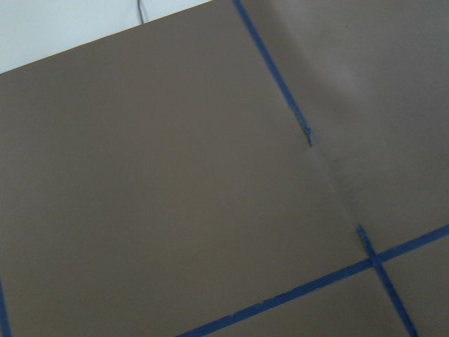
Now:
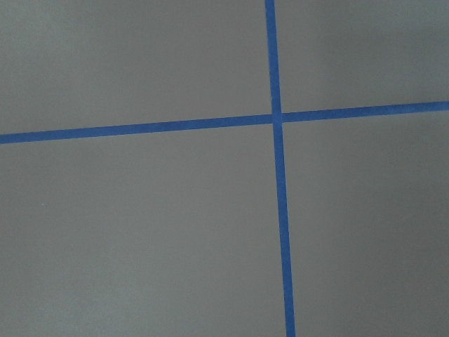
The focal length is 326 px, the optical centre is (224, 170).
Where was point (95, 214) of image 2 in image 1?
out of view
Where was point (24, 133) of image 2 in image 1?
out of view
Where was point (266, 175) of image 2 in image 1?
out of view
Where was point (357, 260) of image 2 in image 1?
out of view
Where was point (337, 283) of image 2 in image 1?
out of view
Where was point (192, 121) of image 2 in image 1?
out of view
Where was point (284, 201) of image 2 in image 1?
out of view
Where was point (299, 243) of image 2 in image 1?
out of view
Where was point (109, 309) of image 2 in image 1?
out of view
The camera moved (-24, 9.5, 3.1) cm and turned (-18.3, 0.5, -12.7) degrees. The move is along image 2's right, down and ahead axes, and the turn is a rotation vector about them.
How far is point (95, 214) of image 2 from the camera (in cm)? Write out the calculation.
Same point in image 1: out of view, so can't triangulate
Depth by eye ~ 35.2 cm
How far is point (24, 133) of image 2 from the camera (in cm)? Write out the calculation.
Same point in image 1: out of view, so can't triangulate
Depth by eye ~ 34.8 cm
